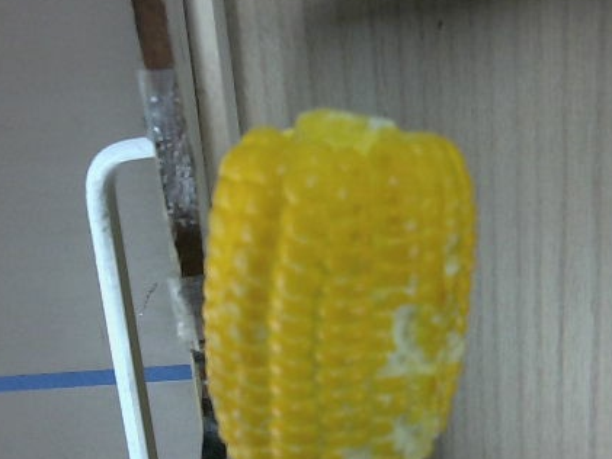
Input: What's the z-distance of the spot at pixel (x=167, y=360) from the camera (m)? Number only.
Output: 0.403
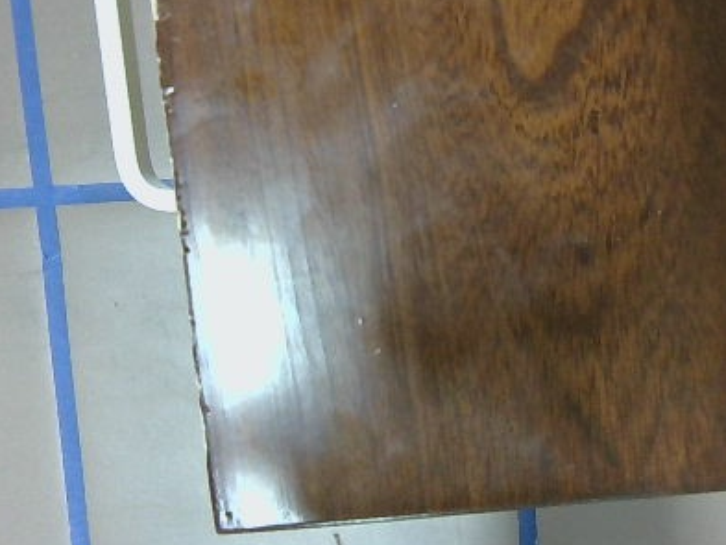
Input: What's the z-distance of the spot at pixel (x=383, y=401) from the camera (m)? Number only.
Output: 0.240
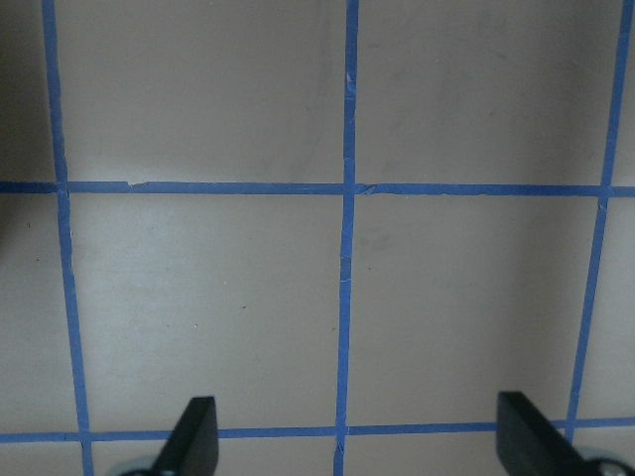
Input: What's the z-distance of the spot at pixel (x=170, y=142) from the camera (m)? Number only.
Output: 0.402
